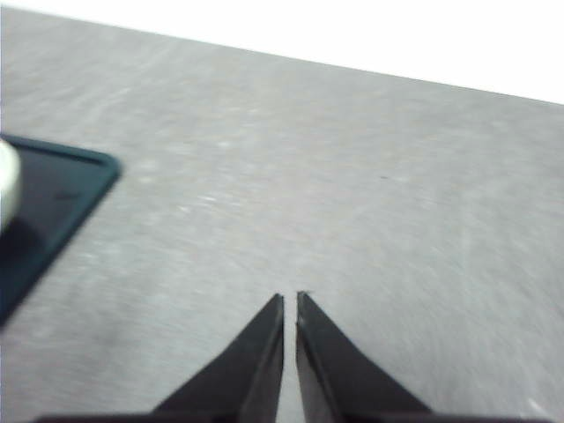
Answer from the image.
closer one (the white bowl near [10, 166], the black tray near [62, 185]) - the white bowl
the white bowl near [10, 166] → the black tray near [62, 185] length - 7.7 centimeters
